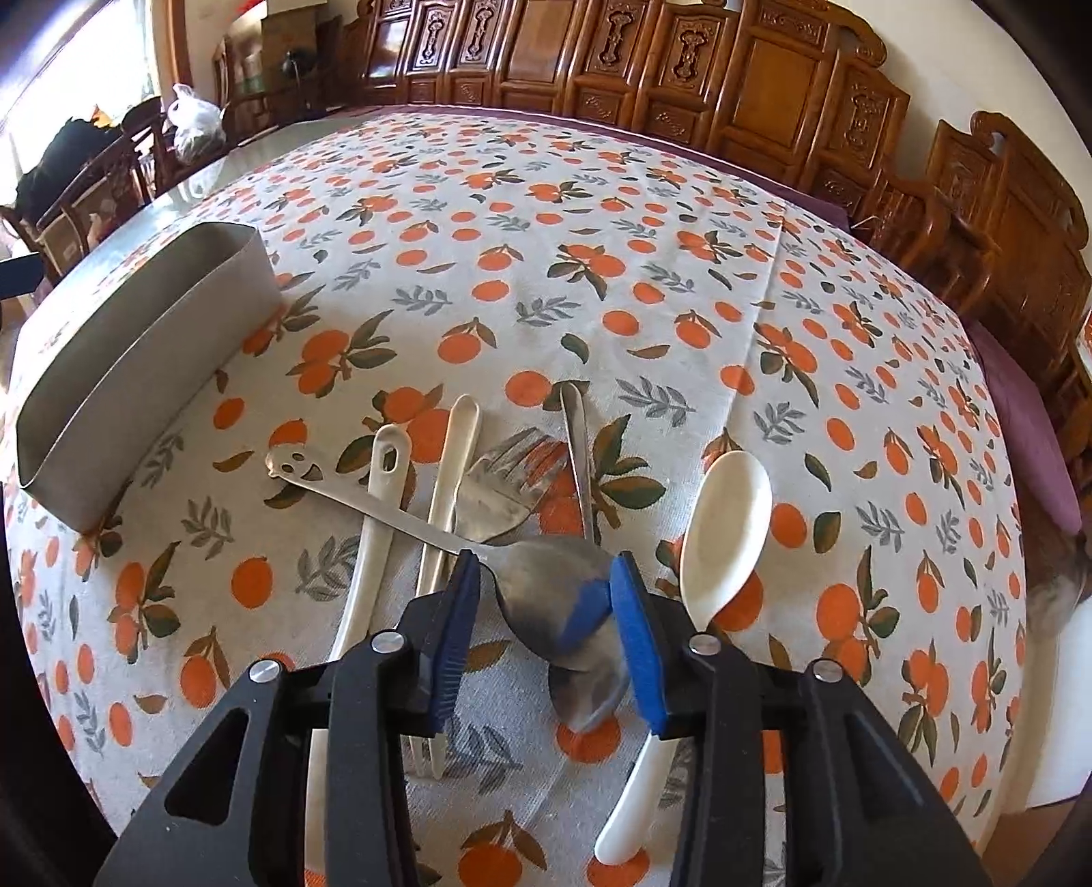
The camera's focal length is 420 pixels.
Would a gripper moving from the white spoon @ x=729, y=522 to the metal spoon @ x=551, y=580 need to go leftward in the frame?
yes
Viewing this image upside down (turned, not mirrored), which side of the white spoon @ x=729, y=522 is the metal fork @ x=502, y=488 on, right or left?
right
